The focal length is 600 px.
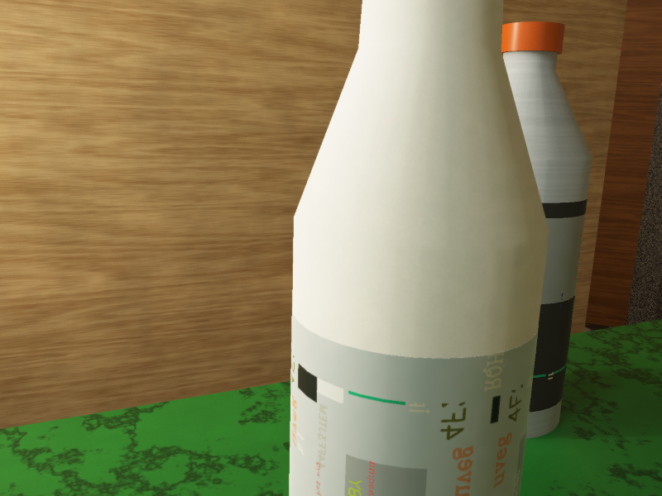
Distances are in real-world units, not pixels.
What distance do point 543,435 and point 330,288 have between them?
237 mm

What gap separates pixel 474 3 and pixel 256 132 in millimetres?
543

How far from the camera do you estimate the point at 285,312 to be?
2.328 feet

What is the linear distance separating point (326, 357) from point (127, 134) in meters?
0.52

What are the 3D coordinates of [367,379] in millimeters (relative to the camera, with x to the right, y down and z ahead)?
(8, 27, 126)

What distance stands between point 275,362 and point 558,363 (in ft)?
1.49

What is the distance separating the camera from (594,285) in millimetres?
2446

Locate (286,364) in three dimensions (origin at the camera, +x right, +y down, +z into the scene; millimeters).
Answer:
(-53, 140, 725)

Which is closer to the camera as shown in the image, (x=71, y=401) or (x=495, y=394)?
(x=495, y=394)

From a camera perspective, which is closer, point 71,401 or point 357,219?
point 357,219

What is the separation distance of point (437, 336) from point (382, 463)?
31 millimetres

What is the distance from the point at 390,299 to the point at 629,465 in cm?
23.6

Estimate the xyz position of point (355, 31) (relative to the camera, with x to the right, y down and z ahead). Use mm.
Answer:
(27, -240, 670)

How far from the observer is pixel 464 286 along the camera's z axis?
0.12 metres

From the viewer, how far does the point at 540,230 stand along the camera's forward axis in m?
0.13

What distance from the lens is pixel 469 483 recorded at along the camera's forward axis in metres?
0.13

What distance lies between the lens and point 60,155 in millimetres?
575

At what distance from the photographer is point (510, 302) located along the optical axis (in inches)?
4.92

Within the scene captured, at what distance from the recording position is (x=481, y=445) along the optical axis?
5.10 inches

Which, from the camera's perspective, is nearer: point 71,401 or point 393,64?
point 393,64

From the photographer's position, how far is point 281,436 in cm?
30.8
